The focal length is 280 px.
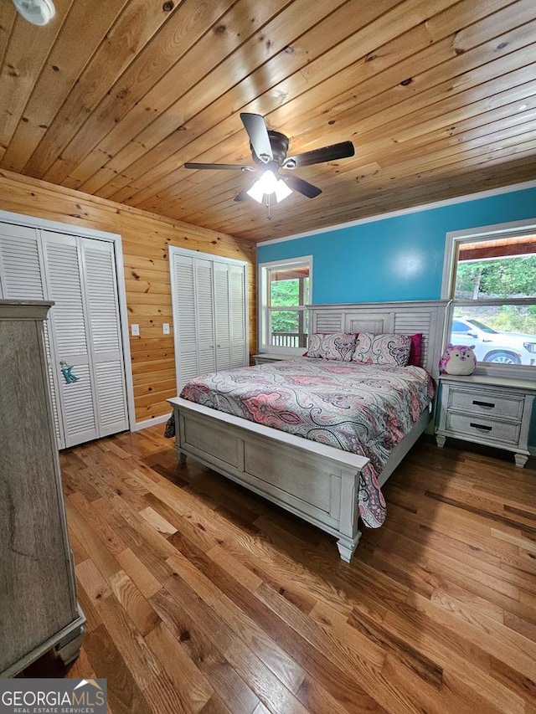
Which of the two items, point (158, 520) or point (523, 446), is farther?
point (523, 446)

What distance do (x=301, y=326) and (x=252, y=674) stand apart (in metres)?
3.75

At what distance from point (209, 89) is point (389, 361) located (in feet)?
8.58

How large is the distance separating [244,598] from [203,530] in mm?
506

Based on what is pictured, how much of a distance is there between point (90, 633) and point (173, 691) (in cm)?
45

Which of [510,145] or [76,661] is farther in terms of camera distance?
[510,145]

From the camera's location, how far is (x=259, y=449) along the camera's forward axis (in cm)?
185

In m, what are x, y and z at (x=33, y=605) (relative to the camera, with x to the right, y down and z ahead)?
(-0.78, 0.83, 0.94)

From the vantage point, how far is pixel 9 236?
2.32 meters

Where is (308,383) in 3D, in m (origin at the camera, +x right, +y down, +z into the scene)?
(0.32, 0.21, 2.21)

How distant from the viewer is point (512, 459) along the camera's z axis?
2525 mm

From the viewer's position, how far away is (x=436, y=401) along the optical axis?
2943mm

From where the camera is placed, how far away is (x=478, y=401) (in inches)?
99.4

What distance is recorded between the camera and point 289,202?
114 inches

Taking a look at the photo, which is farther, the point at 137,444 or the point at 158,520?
the point at 137,444

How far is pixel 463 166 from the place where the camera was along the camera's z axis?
2271 millimetres

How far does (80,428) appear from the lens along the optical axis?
282cm

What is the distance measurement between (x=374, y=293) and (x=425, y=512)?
2.45m

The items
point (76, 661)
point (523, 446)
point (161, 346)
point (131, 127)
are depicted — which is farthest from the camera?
point (161, 346)

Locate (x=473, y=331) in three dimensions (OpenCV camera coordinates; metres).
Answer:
(2.14, -0.26, 2.93)

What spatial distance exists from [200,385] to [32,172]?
223cm

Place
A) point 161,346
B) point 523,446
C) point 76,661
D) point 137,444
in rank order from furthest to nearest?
point 161,346 → point 137,444 → point 523,446 → point 76,661

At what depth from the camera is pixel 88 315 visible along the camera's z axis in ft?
9.21
